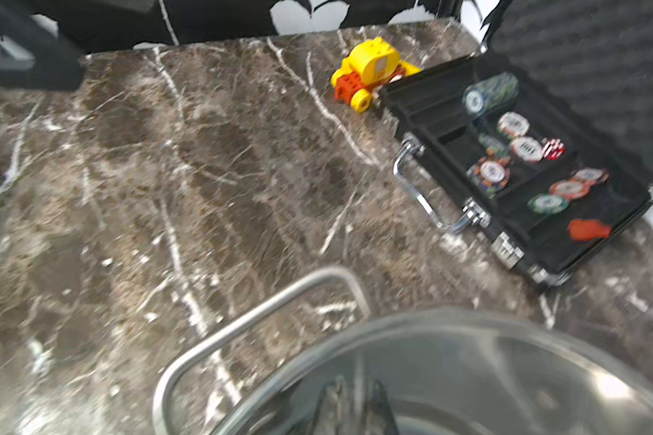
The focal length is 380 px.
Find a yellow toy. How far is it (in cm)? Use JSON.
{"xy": [373, 64], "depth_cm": 48.5}
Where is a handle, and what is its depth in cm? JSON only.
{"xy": [214, 342], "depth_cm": 31.7}
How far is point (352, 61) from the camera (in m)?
0.495
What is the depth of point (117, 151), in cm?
42.6
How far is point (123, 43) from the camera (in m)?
0.575
